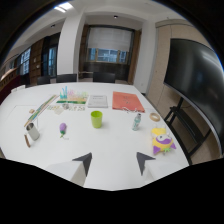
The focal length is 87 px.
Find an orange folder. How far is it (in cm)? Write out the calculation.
Pixel: (127, 101)
Endpoints: (112, 100), (140, 103)
Size in the image = sqrt((140 - 112)^2 + (103 - 100)^2) = 28 px
Real size: about 28.4 cm
Distance = focal length * real size / size in the image = 87 * 28.4 / 28 = 88.2 cm
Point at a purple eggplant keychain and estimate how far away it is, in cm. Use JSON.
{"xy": [63, 129], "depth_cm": 45.3}
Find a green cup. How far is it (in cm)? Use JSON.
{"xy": [96, 119], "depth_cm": 48.6}
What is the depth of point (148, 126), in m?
0.603
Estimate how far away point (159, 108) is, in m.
2.190
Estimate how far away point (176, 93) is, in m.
1.508
